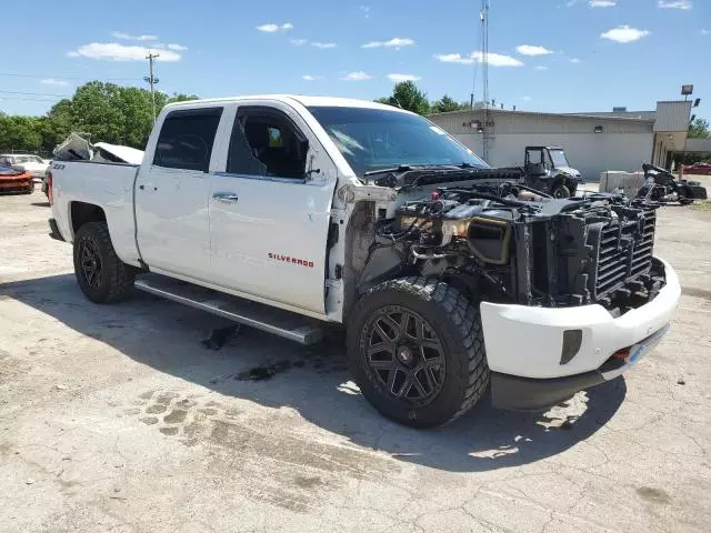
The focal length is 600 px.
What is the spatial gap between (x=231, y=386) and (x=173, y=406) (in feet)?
1.58

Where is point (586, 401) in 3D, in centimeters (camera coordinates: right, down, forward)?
(159, 93, 416)

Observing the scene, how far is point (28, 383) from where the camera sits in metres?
4.41

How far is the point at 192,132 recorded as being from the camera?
513cm

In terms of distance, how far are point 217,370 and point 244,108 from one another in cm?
205

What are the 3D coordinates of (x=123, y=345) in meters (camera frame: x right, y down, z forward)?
(-2.01, 0.69, 5.25)

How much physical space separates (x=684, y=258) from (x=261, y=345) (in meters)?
7.92

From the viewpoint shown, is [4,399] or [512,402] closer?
[512,402]

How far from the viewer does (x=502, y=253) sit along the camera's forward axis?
3.27 meters

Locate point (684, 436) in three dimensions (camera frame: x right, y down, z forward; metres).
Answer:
(2.01, 1.04, 3.68)

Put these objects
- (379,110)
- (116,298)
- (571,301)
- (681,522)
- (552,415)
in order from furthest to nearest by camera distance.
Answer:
1. (116,298)
2. (379,110)
3. (552,415)
4. (571,301)
5. (681,522)

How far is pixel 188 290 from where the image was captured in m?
5.57

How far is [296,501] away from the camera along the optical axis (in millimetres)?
2982

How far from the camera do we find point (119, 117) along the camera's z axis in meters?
72.1

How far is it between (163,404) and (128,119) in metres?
76.8

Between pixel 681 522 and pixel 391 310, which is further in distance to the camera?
pixel 391 310

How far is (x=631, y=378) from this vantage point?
180 inches

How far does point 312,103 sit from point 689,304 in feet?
16.2

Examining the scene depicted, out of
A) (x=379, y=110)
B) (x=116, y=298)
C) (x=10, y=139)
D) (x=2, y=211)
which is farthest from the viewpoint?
(x=10, y=139)

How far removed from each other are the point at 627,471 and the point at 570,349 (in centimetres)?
77

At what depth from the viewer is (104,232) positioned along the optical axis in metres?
6.17

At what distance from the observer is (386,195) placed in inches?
146

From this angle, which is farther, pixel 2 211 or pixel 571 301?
pixel 2 211
